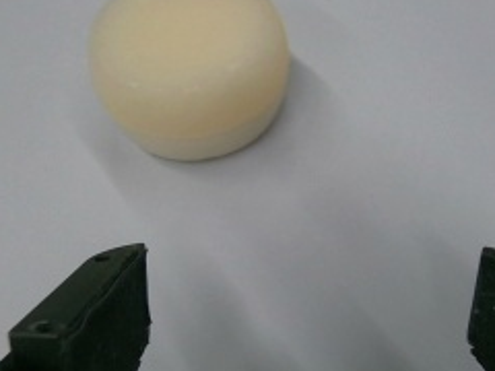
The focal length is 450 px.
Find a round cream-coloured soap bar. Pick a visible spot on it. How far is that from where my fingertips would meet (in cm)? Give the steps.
Where the fingertips would meet: pixel (300, 262), depth ≈ 11.2 cm
Round cream-coloured soap bar: pixel (188, 46), depth ≈ 13.9 cm
Ahead = object depth - fingertip depth = 13.9 - 11.2 = 2.7 cm
Right of the fingertips ≈ -3.3 cm
Down from the fingertips ≈ -6.6 cm
Straight-line distance = sqrt(ahead^2 + right^2 + down^2) = sqrt(2.7^2 + (-3.3)^2 + (-6.6)^2) = 7.9 cm
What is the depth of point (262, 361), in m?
0.13
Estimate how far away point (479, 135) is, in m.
0.16
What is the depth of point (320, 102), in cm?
16.7
